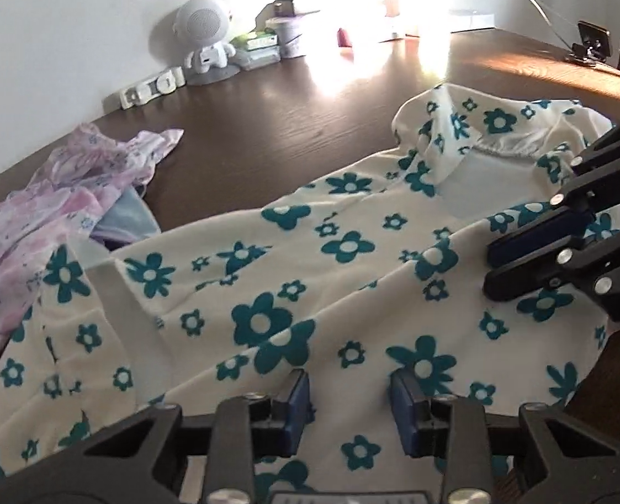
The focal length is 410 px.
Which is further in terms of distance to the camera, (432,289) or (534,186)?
(534,186)

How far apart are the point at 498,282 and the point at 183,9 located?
0.556 meters

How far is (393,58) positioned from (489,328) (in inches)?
18.73

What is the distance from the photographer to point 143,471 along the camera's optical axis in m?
0.062

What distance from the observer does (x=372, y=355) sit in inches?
6.67

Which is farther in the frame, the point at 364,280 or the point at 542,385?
the point at 364,280

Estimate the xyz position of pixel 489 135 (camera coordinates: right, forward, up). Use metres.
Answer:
(0.147, 0.310, 0.100)

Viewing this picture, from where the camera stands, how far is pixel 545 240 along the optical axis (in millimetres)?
164

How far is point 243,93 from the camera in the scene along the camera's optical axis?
0.488 metres

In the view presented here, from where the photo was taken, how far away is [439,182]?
0.263 m

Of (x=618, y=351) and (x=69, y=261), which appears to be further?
(x=69, y=261)

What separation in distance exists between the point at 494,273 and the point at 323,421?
100mm

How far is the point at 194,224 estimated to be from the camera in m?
0.243

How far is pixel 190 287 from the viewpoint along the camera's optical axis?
0.215 meters

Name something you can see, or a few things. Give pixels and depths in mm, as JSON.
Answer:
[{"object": "white robot-shaped speaker", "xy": [205, 38], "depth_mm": 524}, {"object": "dark wooden table", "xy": [295, 117], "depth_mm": 403}, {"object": "crumpled lilac garment", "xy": [35, 227], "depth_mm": 246}, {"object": "clip", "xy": [591, 44], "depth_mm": 506}]

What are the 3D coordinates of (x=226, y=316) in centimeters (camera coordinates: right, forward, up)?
(-4.2, 20.0, -3.1)

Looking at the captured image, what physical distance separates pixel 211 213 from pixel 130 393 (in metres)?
0.150

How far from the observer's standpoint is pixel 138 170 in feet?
1.013
